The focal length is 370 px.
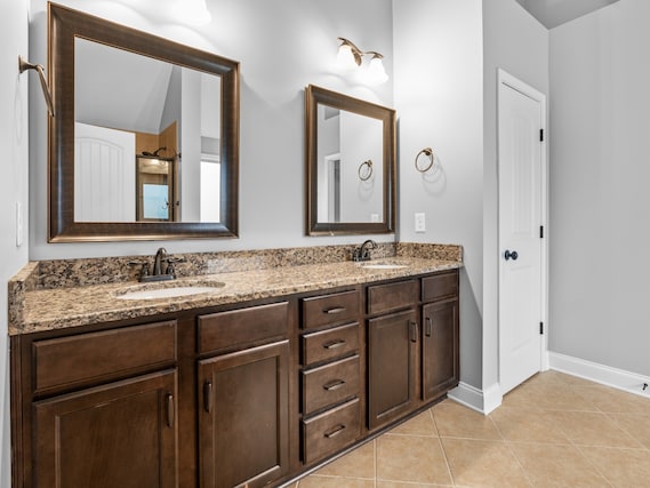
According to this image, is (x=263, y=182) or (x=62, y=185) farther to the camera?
(x=263, y=182)

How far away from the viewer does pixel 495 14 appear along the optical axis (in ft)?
7.48

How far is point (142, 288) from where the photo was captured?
152 cm

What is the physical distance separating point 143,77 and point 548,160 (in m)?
2.83

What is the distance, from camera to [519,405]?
2301 millimetres

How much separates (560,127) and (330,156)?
6.03 feet

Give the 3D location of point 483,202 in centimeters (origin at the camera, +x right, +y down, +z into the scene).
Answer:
(97, -25, 222)

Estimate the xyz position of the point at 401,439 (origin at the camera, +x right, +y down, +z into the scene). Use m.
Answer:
(0.41, 1.03, 1.93)

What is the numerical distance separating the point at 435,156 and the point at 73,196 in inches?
81.3

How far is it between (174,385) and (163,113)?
125cm

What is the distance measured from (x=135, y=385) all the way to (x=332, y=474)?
1011 millimetres

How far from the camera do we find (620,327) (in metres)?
2.52

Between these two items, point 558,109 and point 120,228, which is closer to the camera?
point 120,228

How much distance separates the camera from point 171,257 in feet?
5.69

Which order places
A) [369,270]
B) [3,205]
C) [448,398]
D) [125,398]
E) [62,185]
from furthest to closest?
[448,398] > [369,270] > [62,185] > [125,398] > [3,205]

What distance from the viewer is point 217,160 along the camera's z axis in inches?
74.4

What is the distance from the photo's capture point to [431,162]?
2.50 m

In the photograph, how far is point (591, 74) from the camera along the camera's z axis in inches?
103

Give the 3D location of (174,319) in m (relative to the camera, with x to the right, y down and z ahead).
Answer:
(-0.50, 0.25, 1.22)

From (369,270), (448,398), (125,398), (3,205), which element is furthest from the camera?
(448,398)

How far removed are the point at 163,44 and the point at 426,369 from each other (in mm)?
2180

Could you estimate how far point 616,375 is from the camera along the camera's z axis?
2.54 m

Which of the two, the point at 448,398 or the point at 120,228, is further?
the point at 448,398
